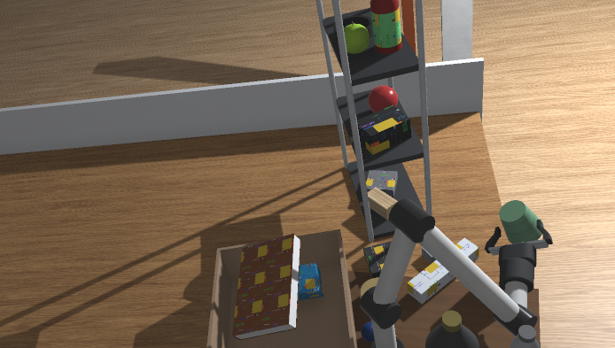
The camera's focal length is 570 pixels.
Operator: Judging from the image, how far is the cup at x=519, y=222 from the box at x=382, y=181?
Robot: Straight line: 0.44 meters.
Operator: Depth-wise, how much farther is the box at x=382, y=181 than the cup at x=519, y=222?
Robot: Just about 0.36 meters.
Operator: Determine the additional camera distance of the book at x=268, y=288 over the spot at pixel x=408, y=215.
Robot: About 0.24 meters.
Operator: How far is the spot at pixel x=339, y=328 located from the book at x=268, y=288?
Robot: Estimated: 0.20 meters.
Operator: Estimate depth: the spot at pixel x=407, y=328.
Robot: Close to 1.24 meters.
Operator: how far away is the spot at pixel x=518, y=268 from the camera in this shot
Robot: 1.13 meters or so.
